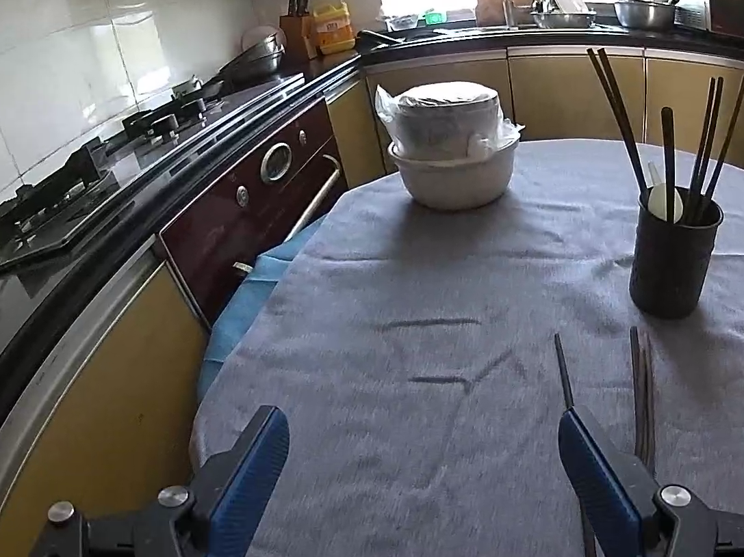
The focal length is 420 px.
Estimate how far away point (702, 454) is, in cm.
23.8
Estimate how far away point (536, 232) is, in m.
0.491
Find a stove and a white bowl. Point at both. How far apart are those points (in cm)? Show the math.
Stove: pixel (87, 191), depth ≈ 45.0 cm
White bowl: pixel (460, 184), depth ≈ 51.8 cm
Offset across the image ≈ 53.1 cm
Depth offset = 51.8 − 45.0 = 6.8 cm
Distance = √(offset across the image² + depth offset²) = √(53.1² + 6.8²) = 53.5 cm
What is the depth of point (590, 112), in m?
1.099
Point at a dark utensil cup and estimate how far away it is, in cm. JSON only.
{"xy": [669, 253], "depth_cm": 30.7}
